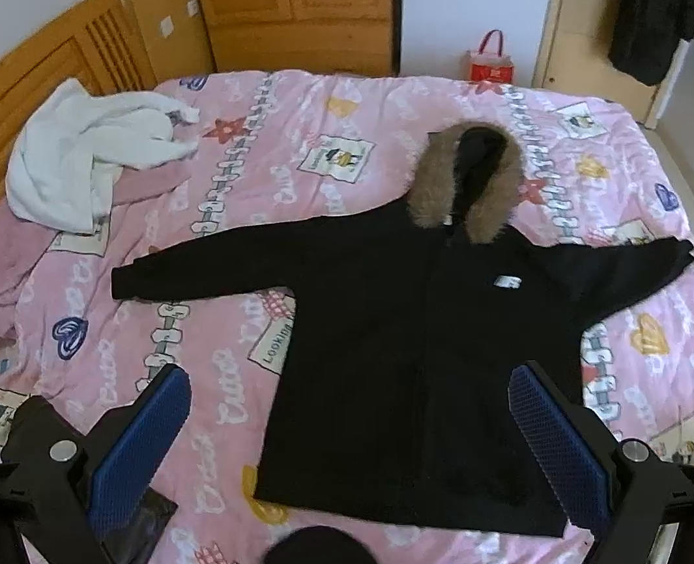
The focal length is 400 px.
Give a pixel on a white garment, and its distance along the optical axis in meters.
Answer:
(82, 155), 0.889 meters

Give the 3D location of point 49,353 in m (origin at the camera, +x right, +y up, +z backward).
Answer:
(-0.711, -0.184, -0.755)

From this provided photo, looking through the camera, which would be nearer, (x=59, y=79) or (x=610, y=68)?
(x=59, y=79)

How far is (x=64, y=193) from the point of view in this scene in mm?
836

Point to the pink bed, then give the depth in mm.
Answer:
[277,135], 1171 mm

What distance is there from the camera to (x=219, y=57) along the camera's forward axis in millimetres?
1879

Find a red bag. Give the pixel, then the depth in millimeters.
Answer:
(492,67), 1769 millimeters

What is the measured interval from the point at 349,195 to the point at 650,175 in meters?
0.995

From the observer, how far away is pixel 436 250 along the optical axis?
0.872 meters

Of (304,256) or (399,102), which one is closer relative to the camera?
(304,256)

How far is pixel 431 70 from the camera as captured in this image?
2001 mm

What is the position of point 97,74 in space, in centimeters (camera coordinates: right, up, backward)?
(-92.9, 74.7, -111.6)

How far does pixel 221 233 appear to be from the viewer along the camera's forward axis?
945mm

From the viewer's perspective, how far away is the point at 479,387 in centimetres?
69.6

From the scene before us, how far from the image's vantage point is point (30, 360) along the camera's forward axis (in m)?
0.734

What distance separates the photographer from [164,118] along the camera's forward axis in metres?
1.155

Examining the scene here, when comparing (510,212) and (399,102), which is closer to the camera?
(510,212)

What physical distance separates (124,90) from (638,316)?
1.863 m

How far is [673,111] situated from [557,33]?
3.161 ft

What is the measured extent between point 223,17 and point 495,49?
148.6 cm

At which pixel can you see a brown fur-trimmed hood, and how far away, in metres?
(466, 175), 0.942 metres

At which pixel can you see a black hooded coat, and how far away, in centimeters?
[408, 344], 75.4 centimeters
